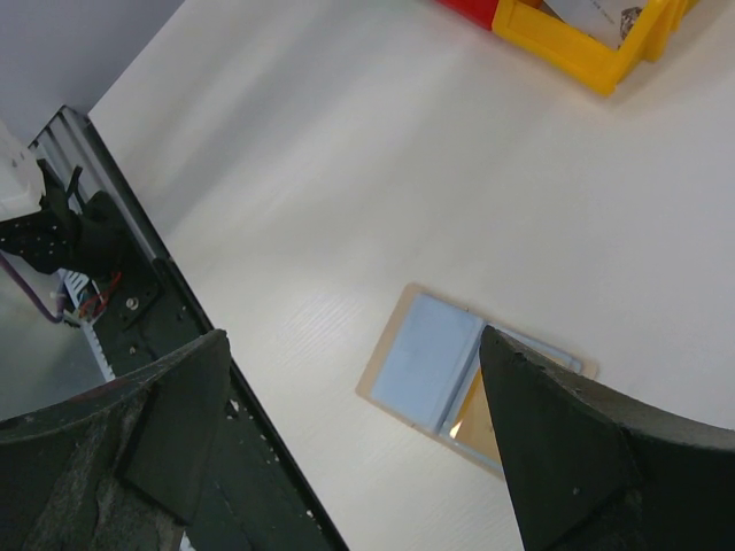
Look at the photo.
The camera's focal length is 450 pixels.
Along the camera's viewing axis, the tabletop seen at 345,172 is 44 cm out.
Seen from the camera, the surface at 490,194 lies at a depth of 38 cm.
The direct distance between the tabletop seen at 345,172 and the open card holder seen at 431,367 works out to 21 cm.
